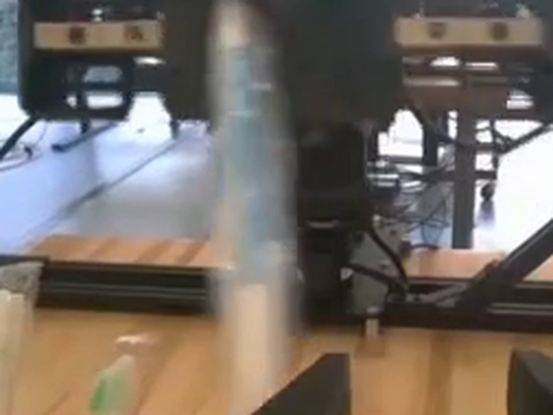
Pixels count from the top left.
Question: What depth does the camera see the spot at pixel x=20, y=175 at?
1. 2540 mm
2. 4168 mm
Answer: 2.

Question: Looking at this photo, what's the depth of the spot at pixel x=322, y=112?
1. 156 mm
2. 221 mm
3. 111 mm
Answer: 2.

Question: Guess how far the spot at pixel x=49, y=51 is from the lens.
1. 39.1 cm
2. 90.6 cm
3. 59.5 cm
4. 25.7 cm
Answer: 4.

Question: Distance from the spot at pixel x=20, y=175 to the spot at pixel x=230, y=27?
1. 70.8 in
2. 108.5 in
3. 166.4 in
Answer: 3.

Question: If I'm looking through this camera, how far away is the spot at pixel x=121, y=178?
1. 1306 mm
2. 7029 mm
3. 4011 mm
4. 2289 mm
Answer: 3.

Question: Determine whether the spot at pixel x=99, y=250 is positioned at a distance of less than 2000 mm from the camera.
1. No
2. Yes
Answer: 2.

